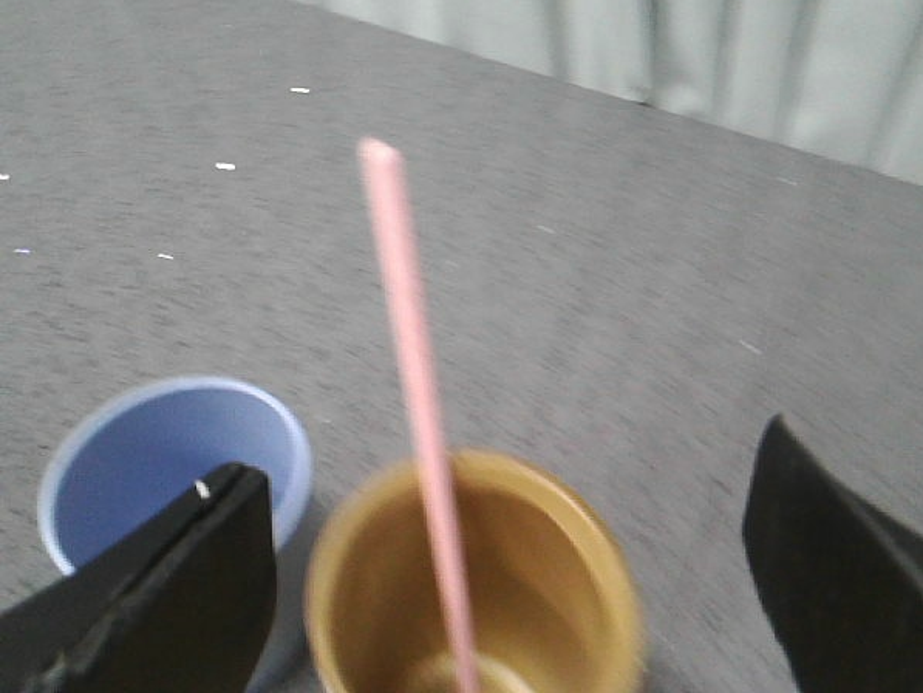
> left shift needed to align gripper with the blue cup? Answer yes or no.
Yes
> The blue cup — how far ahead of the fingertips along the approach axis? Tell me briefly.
Roughly 13.4 centimeters ahead of the tips.
